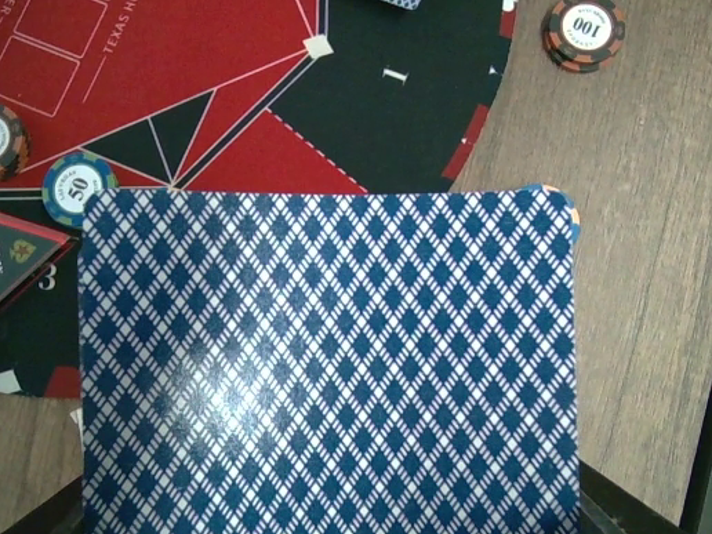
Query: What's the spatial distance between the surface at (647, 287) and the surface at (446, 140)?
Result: Around 12.9cm
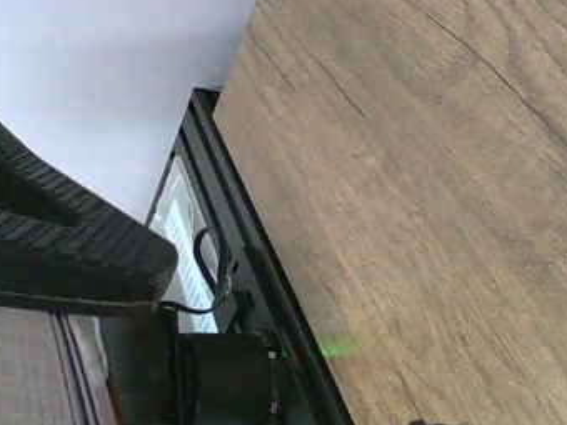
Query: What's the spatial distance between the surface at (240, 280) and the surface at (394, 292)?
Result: Around 16.0cm
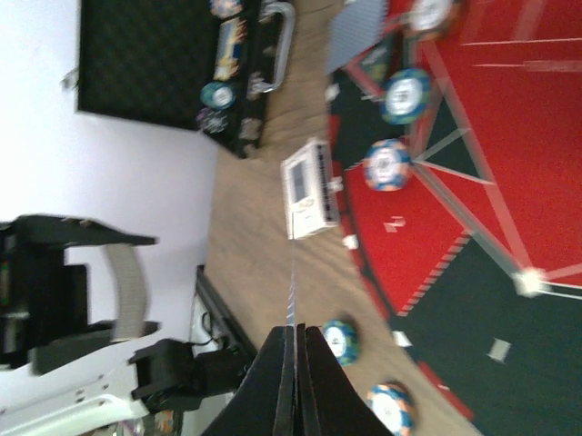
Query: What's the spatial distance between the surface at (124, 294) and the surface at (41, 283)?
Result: Around 7.9cm
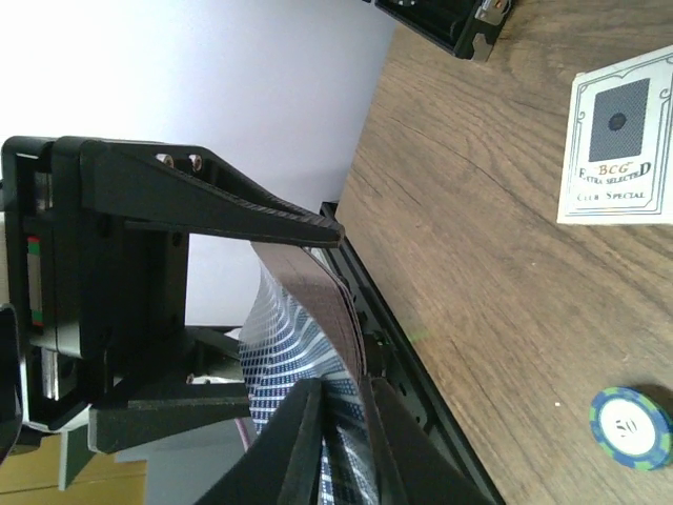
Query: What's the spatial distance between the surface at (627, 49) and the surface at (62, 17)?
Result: Around 53.0cm
